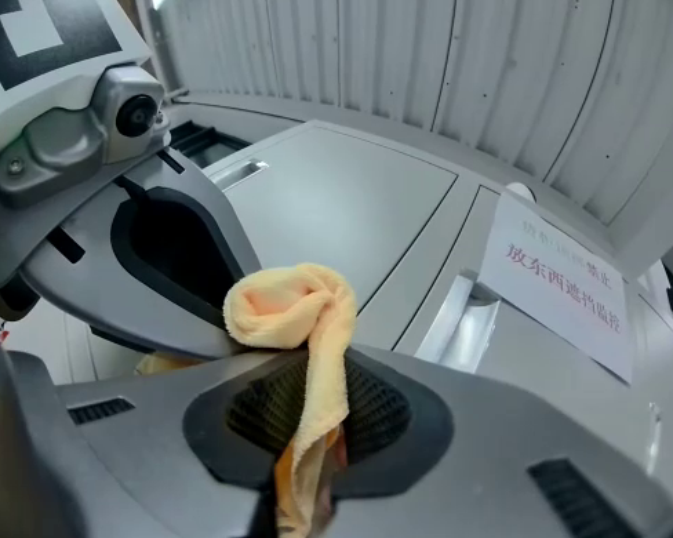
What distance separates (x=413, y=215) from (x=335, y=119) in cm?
146.4

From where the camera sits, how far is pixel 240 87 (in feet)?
5.87

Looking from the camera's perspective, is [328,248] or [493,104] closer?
[328,248]

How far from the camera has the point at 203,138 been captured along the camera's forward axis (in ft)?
7.18

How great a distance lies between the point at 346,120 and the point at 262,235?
1.45 m

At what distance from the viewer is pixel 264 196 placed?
21.5 cm

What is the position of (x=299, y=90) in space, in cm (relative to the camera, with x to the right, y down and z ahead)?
(-30.7, -155.6, 141.9)

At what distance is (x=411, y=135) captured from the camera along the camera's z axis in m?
1.07

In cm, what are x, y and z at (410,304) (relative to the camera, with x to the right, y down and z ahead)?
(5.3, 2.6, 14.8)

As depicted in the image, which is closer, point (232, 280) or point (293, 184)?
point (232, 280)

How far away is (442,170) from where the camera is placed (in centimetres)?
24.8

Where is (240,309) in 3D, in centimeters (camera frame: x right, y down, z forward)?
(-3.9, 1.8, 8.2)

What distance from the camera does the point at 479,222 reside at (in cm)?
19.4

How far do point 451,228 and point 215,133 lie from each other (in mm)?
3260

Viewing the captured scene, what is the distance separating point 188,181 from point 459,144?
4.640 ft

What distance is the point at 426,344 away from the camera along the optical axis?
0.434 ft

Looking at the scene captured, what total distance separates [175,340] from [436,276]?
170 mm

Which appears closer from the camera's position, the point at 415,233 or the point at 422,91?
the point at 415,233

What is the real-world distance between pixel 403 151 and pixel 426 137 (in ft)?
3.58

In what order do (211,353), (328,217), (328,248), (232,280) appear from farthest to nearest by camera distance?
(328,217)
(328,248)
(232,280)
(211,353)

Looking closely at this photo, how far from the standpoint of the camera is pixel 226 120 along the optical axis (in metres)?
1.92

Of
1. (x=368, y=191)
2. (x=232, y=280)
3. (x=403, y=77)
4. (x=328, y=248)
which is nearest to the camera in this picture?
(x=232, y=280)

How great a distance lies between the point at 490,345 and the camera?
0.423 feet
